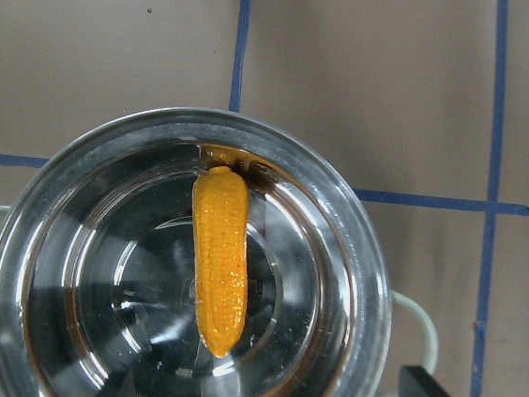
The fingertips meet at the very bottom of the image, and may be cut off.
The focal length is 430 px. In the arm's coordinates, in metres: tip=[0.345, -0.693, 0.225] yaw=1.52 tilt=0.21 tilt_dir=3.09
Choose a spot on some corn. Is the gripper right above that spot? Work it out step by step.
Corn: at (219, 189)
Going straight down, the gripper lands at: (247, 319)
Error right in the image ~ -0.019 m
Error up in the image ~ 0.095 m
Image right, in the arm's axes = (cos(yaw), sin(yaw)) = (cos(1.52), sin(1.52)) = (0.051, 0.999)
Image up, in the arm's axes = (-sin(yaw), cos(yaw)) = (-0.999, 0.051)
Move = error right * image right + error up * image up = -0.019 * (0.051, 0.999) + 0.095 * (-0.999, 0.051) = (-0.096, -0.014) m
Target = tip + move = (0.345, -0.693) + (-0.096, -0.014) = (0.249, -0.707) m
Distance to move = sqrt((-0.096)**2 + (-0.014)**2) = 0.097 m
Lined up (within 0.02 m)? 0.097 >= 0.02, so no
